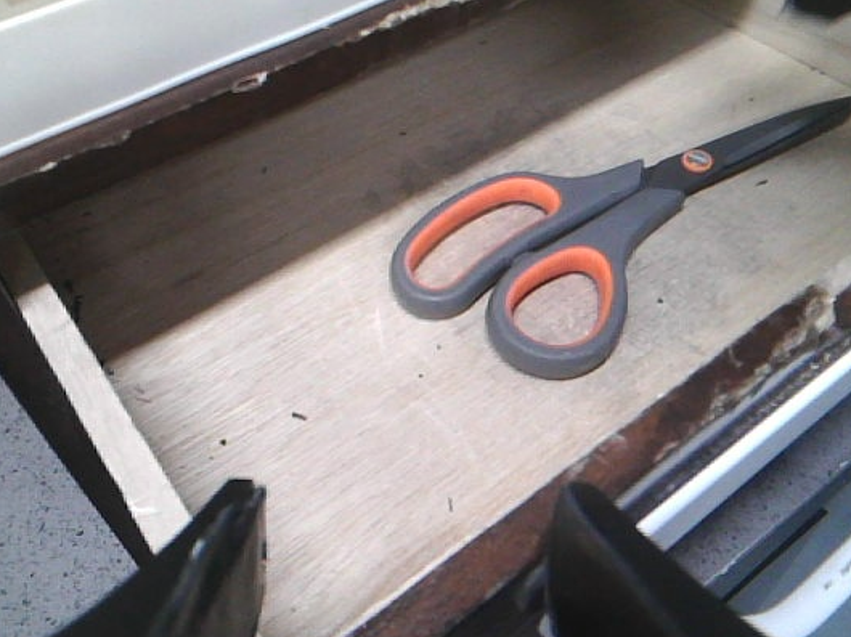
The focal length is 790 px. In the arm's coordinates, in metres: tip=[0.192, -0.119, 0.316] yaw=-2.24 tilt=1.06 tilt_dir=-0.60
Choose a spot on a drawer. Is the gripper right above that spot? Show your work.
Drawer: at (296, 424)
Going straight down, the gripper lands at: (412, 580)
Gap right in the picture ≈ -0.040 m
Gap up in the picture ≈ 0.075 m
Picture right, in the arm's axes = (cos(yaw), sin(yaw)) = (cos(-2.24), sin(-2.24)) = (-0.620, -0.784)
Picture up, in the arm's axes = (-sin(yaw), cos(yaw)) = (0.784, -0.620)
Move = gap right · picture right + gap up · picture up = -0.040 · (-0.620, -0.784) + 0.075 · (0.784, -0.620) = (0.084, -0.015) m
Target = tip + move = (0.192, -0.119) + (0.084, -0.015) = (0.276, -0.134) m
Length of the move = √(0.084² + (-0.015)²) = 0.085 m
Lined up (within 0.02 m)? 0.085 ≥ 0.02, so no
